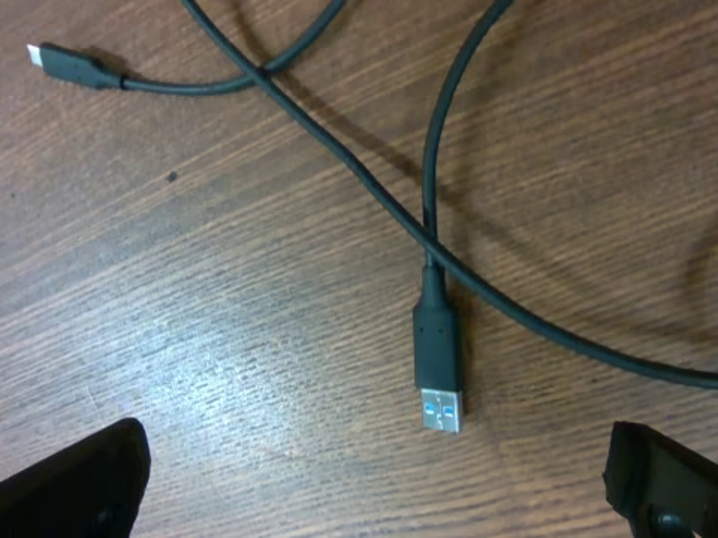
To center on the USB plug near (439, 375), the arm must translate right.
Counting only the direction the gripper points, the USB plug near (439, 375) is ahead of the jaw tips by 4.5 centimetres.
